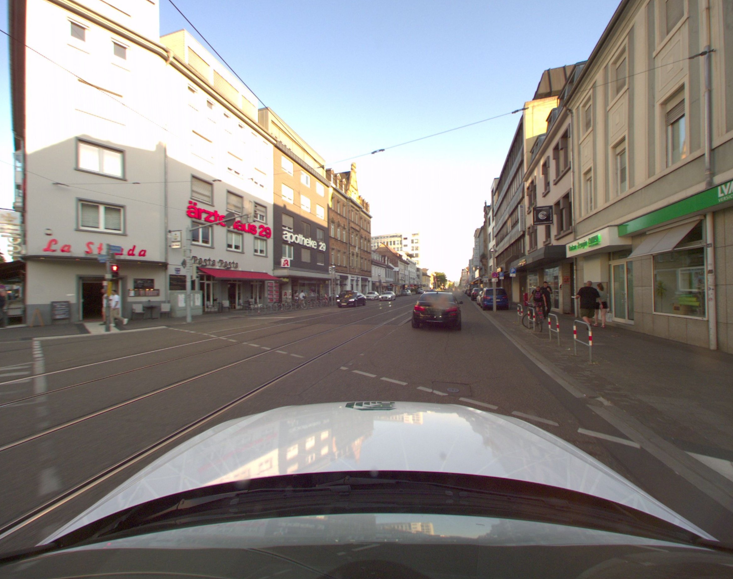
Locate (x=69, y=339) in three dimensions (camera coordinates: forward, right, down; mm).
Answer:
(10935, -10745, 1790)

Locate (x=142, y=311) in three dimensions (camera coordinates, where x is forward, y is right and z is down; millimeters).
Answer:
(17264, -12838, 1266)

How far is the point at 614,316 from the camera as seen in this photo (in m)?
11.8

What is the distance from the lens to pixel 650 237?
9314mm

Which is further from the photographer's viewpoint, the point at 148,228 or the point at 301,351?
the point at 148,228

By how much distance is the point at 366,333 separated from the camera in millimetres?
10590

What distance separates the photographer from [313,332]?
10.8 metres

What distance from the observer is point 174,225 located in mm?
19119

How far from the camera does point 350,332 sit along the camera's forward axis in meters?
10.8

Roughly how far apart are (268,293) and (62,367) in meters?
22.4

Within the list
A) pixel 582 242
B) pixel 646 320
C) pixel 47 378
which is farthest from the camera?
pixel 582 242

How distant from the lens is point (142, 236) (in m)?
17.5

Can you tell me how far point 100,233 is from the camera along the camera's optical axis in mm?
16114

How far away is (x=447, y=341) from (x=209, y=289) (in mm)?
19361

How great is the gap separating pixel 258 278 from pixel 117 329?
11.7m

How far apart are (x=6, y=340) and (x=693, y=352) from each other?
811 inches

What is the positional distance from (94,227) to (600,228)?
988 inches

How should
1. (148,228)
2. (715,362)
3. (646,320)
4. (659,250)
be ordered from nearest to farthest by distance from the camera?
(715,362), (659,250), (646,320), (148,228)

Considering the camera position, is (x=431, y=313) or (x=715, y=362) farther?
(x=431, y=313)

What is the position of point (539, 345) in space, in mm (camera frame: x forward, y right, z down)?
(8341, 4760, 1529)

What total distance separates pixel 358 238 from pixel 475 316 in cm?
3786

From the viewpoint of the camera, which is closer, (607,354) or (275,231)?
(607,354)

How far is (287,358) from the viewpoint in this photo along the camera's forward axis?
674 centimetres
